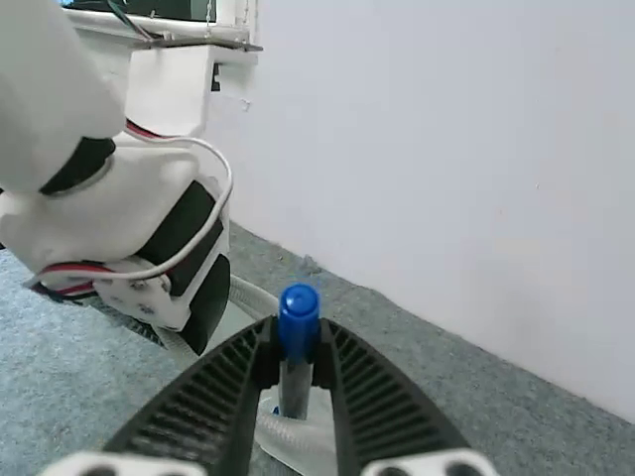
farther of the surface at (364, 248) and the surface at (433, 55):
the surface at (364, 248)
the surface at (522, 460) z-depth:
13.3 in
the surface at (381, 335) camera range:
17.5 in
3D distance between the surface at (381, 335) and the surface at (364, 248):
3.9 in
the surface at (93, 366) depth:
14.8 in
the surface at (601, 292) camera distance:
14.5 in
